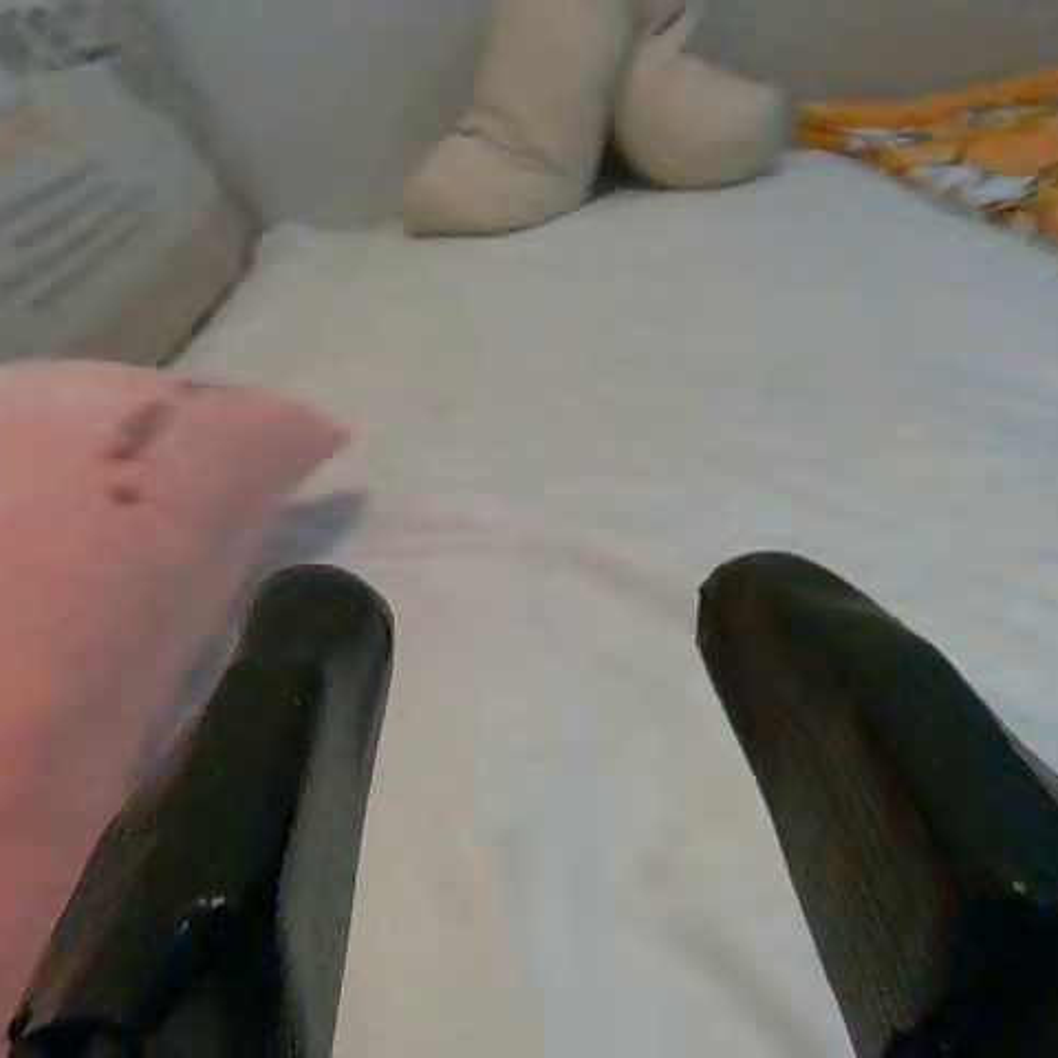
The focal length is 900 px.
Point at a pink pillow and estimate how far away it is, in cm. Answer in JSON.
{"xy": [12, 552], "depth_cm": 31.6}
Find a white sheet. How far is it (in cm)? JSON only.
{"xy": [629, 395], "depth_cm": 60.5}
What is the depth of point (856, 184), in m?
0.923
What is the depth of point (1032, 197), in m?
0.790
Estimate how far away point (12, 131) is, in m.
0.706
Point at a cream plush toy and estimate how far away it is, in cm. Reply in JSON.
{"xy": [578, 71], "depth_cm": 98.6}
